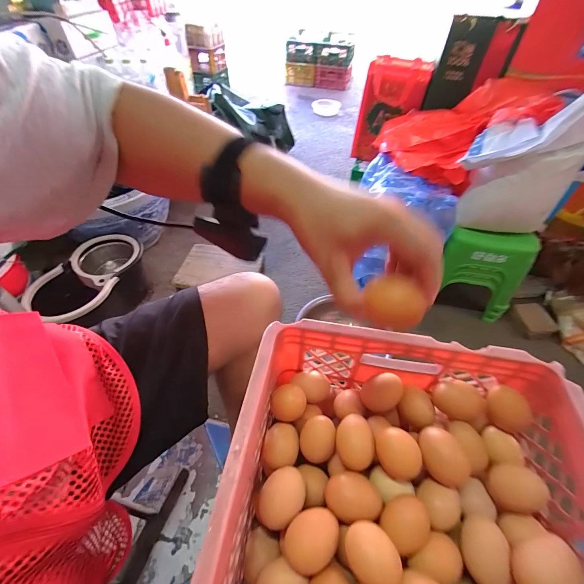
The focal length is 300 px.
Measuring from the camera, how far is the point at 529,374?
329 mm

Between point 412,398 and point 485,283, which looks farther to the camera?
point 485,283

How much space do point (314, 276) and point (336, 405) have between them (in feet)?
3.074

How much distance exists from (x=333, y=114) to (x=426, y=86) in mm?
1319

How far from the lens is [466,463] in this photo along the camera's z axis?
0.307 meters

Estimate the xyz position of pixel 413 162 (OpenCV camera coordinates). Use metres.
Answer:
(0.385, -0.411, 0.952)

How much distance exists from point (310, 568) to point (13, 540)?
25.3 cm

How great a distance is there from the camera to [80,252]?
3.520 ft

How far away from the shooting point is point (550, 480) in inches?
11.98

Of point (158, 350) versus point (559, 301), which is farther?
point (559, 301)

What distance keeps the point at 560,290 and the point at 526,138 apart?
718mm

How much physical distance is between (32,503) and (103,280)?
0.895 metres

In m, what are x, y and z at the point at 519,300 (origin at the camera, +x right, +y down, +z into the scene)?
(0.920, 0.033, 1.213)

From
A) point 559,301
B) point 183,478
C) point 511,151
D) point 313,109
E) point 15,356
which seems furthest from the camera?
point 313,109

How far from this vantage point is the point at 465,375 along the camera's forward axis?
0.360 metres

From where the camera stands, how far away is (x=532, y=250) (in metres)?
0.918

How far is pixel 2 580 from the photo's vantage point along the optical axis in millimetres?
242

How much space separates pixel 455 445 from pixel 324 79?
110.24 inches

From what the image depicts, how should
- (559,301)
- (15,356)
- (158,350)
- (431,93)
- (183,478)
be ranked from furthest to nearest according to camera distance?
(559,301), (431,93), (183,478), (158,350), (15,356)

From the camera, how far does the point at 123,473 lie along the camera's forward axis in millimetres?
408

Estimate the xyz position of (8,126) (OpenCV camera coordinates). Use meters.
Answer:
(-0.189, -0.110, 0.200)

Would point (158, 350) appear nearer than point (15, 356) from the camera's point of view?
No

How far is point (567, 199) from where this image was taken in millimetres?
1099
